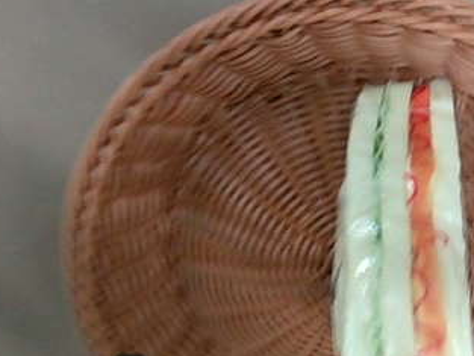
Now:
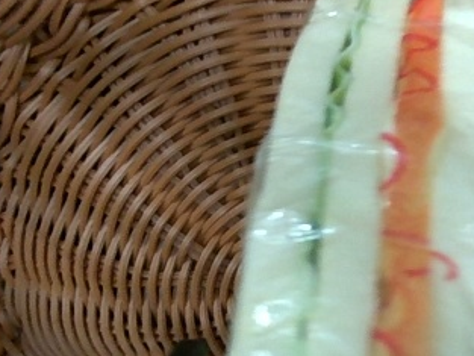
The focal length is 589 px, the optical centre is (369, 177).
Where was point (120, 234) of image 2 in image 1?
[247, 230]
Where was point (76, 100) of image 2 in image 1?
[220, 154]
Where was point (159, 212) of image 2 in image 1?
[271, 217]
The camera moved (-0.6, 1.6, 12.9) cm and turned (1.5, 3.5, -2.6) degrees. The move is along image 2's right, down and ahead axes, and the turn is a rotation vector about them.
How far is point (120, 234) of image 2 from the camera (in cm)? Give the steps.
Match in image 1: (247, 230)
Lens distortion: small
Without the rotation = (247, 230) rotated by (-1.5, -3.5, 2.6) degrees = (206, 240)
Shift in x = 206 - 120 = 86 px
Pixels from centre = 206 - 369 = -163 px
Depth = (focal length * move right - pixels from centre * move ahead) / shift = (589 * (-0.6) - (-163) * 12.9) / 86 = (-353.4 - (-2102.7)) / 86 = 1749.3 / 86 = 20.3 cm
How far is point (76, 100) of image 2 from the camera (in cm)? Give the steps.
Match in image 1: (220, 154)
Lens distortion: small
Without the rotation = (220, 154) rotated by (-1.5, -3.5, 2.6) degrees = (182, 161)
Shift in x = 182 - 76 = 106 px
Pixels from centre = 182 - 369 = -187 px
Depth = (focal length * move right - pixels from centre * move ahead) / shift = (589 * (-0.6) - (-187) * 12.9) / 106 = (-353.4 - (-2412.3)) / 106 = 2058.9 / 106 = 19.4 cm
